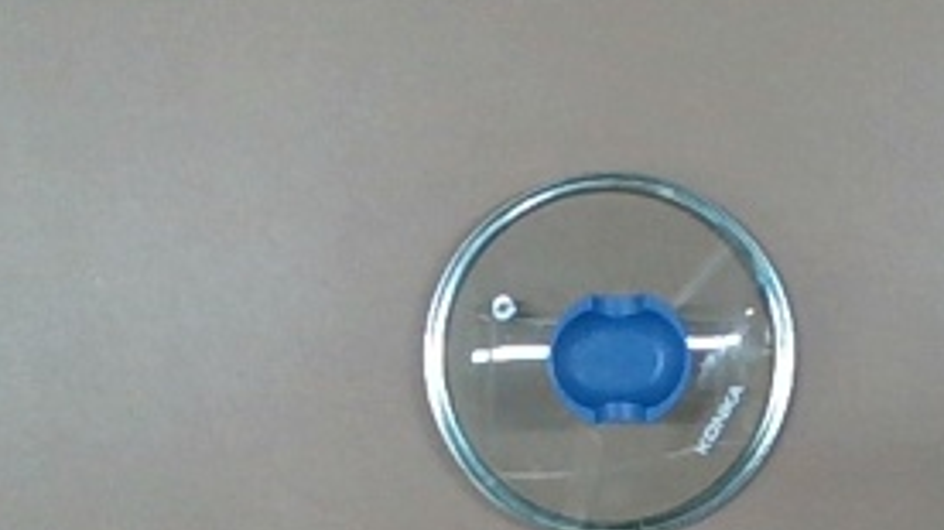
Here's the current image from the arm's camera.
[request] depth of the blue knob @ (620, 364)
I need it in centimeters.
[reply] 57.6
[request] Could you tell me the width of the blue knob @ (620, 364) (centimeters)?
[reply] 5.9
